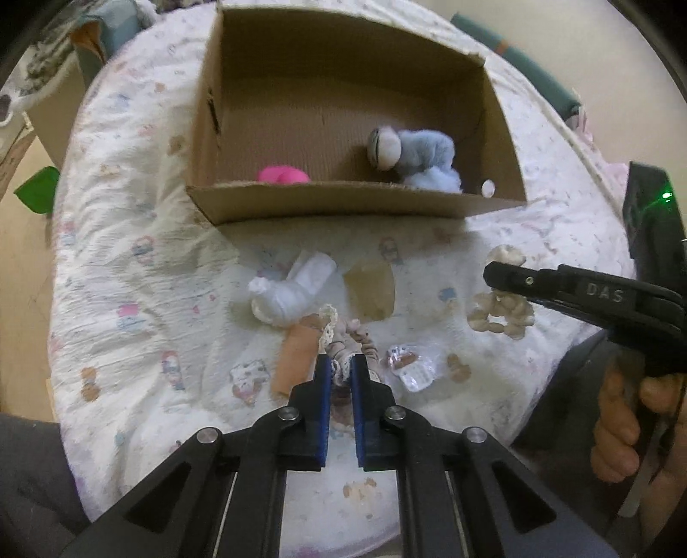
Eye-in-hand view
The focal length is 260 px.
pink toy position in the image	(281, 175)
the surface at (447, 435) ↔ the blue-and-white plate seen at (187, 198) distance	Not in frame
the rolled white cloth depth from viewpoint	17.3 centimeters
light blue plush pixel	(423, 157)
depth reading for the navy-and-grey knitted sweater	Not in view
